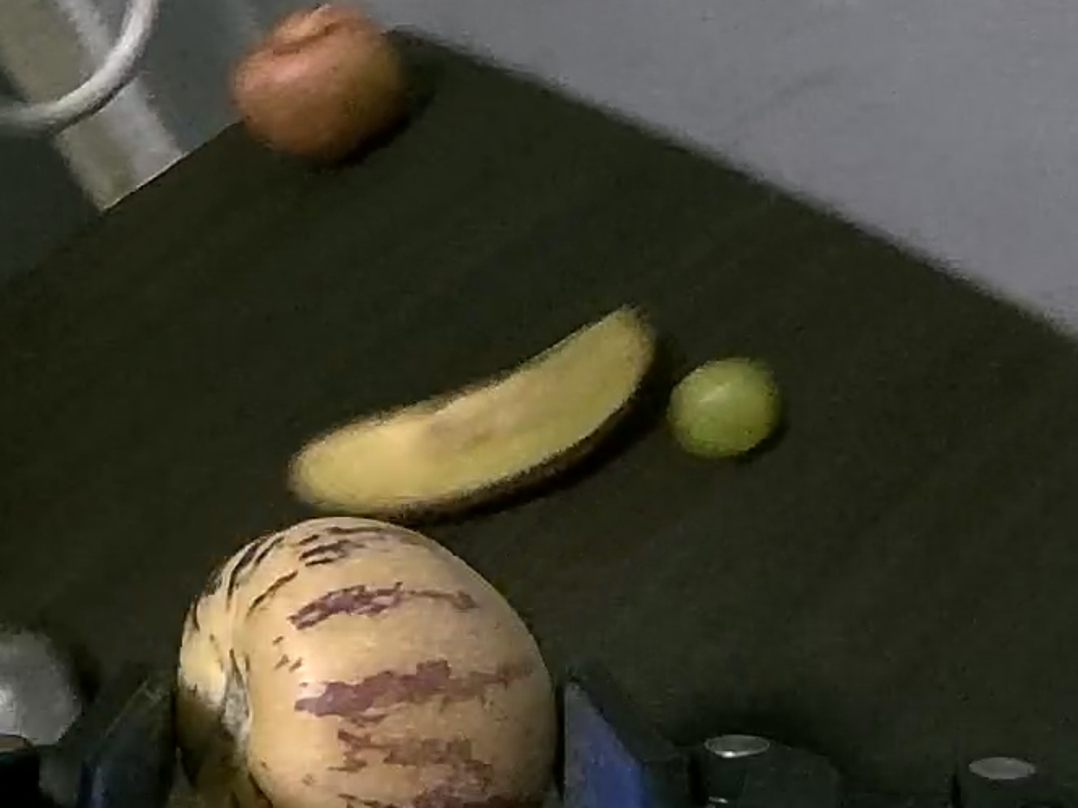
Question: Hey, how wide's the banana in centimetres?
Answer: Around 3.0 cm

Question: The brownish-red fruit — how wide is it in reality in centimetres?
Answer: Around 7.1 cm

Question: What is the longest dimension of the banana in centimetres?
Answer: Around 10.5 cm

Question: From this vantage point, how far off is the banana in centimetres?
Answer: Around 32.8 cm

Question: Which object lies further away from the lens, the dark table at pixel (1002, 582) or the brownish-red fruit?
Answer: The brownish-red fruit

